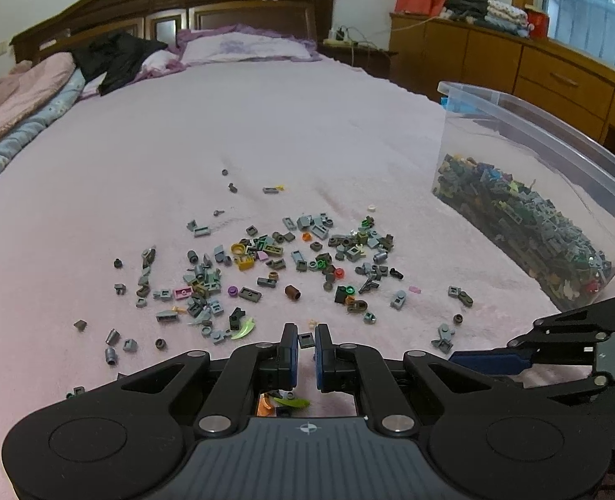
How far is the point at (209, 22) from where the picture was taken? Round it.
55in

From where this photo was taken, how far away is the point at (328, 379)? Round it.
4in

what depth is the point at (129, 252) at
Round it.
10in

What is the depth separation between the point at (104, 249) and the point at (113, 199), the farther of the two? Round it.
3in

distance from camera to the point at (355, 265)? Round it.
10in

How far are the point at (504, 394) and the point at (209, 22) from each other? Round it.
79in

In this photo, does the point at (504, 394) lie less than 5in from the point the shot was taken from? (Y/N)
Y

